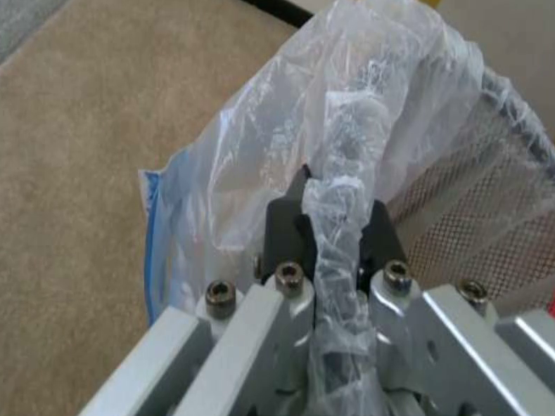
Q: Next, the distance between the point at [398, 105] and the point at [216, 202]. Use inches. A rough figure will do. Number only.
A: 3
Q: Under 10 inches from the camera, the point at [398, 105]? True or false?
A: True
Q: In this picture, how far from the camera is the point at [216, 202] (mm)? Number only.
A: 134
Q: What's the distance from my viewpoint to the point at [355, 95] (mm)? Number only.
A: 116
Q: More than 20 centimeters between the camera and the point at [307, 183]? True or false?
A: False
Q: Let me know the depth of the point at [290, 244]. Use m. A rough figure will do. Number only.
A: 0.10
